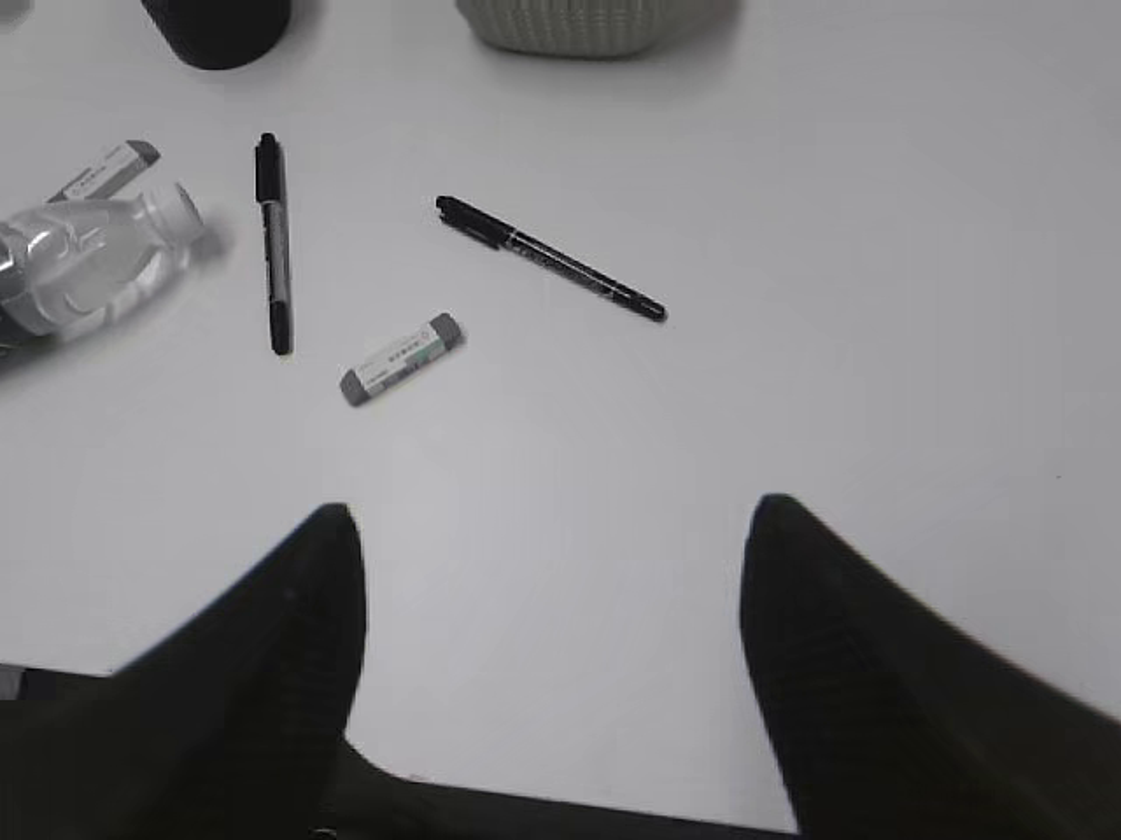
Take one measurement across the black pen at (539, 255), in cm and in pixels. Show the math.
Actual size ≈ 13.7 cm
Endpoints: (436, 204), (665, 318)
Size in pixels = sqrt((665 - 436)^2 + (318 - 204)^2) = 256 px
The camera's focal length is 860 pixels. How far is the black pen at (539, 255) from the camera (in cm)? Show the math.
Depth = focal length * actual size / size in pixels = 860 * 13.7 / 256 = 46.0 cm
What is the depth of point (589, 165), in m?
0.47
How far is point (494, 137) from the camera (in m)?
0.48
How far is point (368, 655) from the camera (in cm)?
37.2
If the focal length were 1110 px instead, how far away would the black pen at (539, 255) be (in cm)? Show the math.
Depth = focal length * actual size / size in pixels = 1110 * 13.7 / 256 = 59.4 cm
